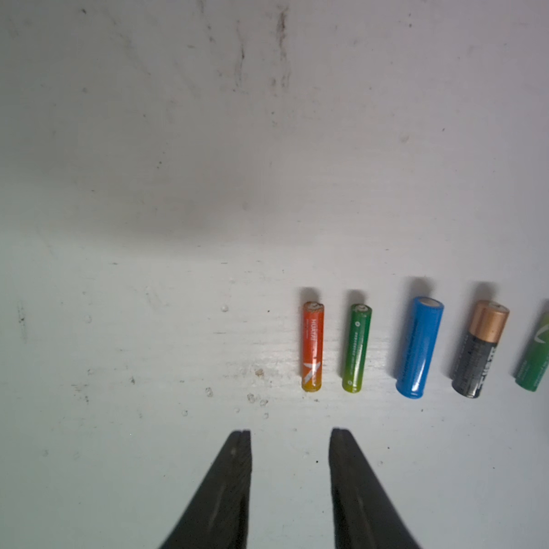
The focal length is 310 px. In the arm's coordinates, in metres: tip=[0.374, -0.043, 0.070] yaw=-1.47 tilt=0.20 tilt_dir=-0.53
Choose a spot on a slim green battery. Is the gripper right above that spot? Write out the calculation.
Slim green battery: pixel (356, 348)
Where the gripper would land: (280, 340)
Offset right in the image ≈ 0.036 m
Offset up in the image ≈ -0.002 m
Image right, in the arm's axes = (cos(yaw), sin(yaw)) = (cos(-1.47), sin(-1.47)) = (0.101, -0.995)
Image up, in the arm's axes = (-sin(yaw), cos(yaw)) = (0.995, 0.101)
Move = offset right × image right + offset up × image up = 0.036 × (0.101, -0.995) + (-0.002) × (0.995, 0.101) = (0.002, -0.036) m
Goal = tip + move = (0.374, -0.043) + (0.002, -0.036) = (0.376, -0.079) m
Length of the move = √(0.002² + (-0.036)²) = 0.036 m
Lined up (within 0.02 m)? 0.036 ≥ 0.02, so no
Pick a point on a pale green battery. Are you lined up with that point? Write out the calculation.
Pale green battery: pixel (541, 352)
Where the gripper would land: (280, 340)
Offset right in the image ≈ 0.140 m
Offset up in the image ≈ -0.012 m
Image right, in the arm's axes = (cos(yaw), sin(yaw)) = (cos(-1.47), sin(-1.47)) = (0.101, -0.995)
Image up, in the arm's axes = (-sin(yaw), cos(yaw)) = (0.995, 0.101)
Move = offset right × image right + offset up × image up = 0.140 × (0.101, -0.995) + (-0.012) × (0.995, 0.101) = (0.002, -0.141) m
Goal = tip + move = (0.374, -0.043) + (0.002, -0.141) = (0.376, -0.184) m
Length of the move = √(0.002² + (-0.141)²) = 0.141 m
Lined up (within 0.02 m)? 0.141 ≥ 0.02, so no
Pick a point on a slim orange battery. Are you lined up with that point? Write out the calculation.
Slim orange battery: pixel (312, 347)
Where the gripper would land: (280, 340)
Offset right in the image ≈ 0.014 m
Offset up in the image ≈ 0.001 m
Image right, in the arm's axes = (cos(yaw), sin(yaw)) = (cos(-1.47), sin(-1.47)) = (0.101, -0.995)
Image up, in the arm's axes = (-sin(yaw), cos(yaw)) = (0.995, 0.101)
Move = offset right × image right + offset up × image up = 0.014 × (0.101, -0.995) + 0.001 × (0.995, 0.101) = (0.002, -0.014) m
Goal = tip + move = (0.374, -0.043) + (0.002, -0.014) = (0.376, -0.057) m
Length of the move = √(0.002² + (-0.014)²) = 0.014 m
Lined up (within 0.02 m)? 0.014 < 0.02, so yes
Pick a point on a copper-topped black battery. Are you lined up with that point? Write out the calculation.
Copper-topped black battery: pixel (479, 353)
Where the gripper would land: (280, 340)
Offset right in the image ≈ 0.100 m
Offset up in the image ≈ -0.008 m
Image right, in the arm's axes = (cos(yaw), sin(yaw)) = (cos(-1.47), sin(-1.47)) = (0.101, -0.995)
Image up, in the arm's axes = (-sin(yaw), cos(yaw)) = (0.995, 0.101)
Move = offset right × image right + offset up × image up = 0.100 × (0.101, -0.995) + (-0.008) × (0.995, 0.101) = (0.002, -0.100) m
Goal = tip + move = (0.374, -0.043) + (0.002, -0.100) = (0.376, -0.143) m
Length of the move = √(0.002² + (-0.100)²) = 0.100 m
Lined up (within 0.02 m)? 0.100 ≥ 0.02, so no
